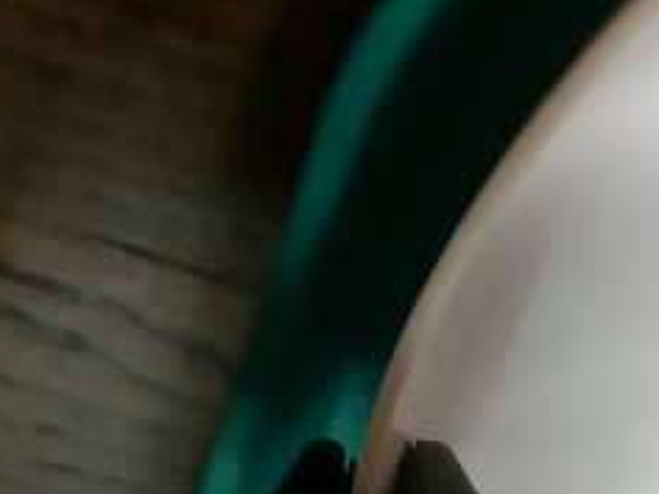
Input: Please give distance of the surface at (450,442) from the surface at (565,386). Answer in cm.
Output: 1.4 cm
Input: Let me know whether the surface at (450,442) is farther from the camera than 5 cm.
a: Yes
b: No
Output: a
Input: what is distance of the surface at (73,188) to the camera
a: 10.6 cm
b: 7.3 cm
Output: a
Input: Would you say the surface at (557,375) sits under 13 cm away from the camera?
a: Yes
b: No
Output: a
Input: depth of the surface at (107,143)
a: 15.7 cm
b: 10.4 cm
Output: b
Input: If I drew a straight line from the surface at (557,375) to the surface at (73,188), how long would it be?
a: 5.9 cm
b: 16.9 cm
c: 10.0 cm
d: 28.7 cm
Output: a
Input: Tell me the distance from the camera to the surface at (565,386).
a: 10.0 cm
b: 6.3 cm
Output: a
